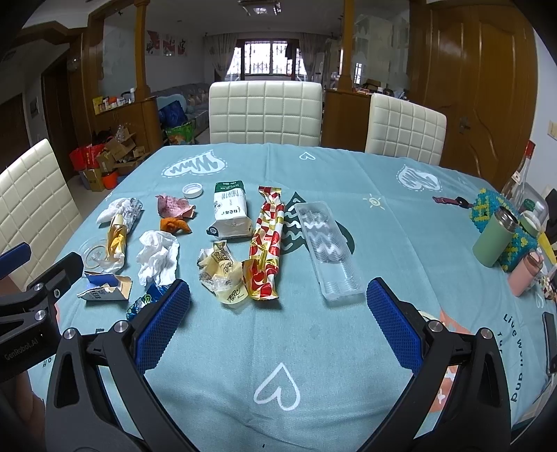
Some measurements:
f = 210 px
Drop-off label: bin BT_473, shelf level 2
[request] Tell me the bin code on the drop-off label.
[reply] Bin BT_473
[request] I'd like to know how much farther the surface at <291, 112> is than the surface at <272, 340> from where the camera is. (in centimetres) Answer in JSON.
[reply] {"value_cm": 46.0}
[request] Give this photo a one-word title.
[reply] Clutter
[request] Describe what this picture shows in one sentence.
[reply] Black gripper arms with blue pads reach over a table with a light blue cloth, where crumpled wrappers, small boxes and a clear plastic container lie, with white tufted chairs and a living area behind.
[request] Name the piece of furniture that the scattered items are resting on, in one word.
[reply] Table
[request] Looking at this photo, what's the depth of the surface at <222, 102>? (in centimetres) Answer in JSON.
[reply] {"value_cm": 63.6}
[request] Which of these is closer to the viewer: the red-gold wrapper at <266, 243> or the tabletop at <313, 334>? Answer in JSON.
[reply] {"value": "tabletop"}
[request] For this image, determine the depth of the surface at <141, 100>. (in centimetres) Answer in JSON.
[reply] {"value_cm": 161.1}
